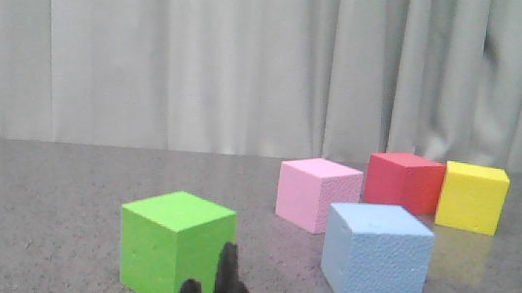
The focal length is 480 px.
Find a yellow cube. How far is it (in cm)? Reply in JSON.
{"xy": [473, 193], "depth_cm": 52.0}
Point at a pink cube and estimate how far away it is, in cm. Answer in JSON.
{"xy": [311, 183], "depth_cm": 48.1}
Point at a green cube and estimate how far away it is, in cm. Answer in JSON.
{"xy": [175, 233], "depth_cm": 30.8}
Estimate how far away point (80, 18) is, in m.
0.731
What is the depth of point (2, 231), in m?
0.436
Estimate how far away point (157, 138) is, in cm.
79.5
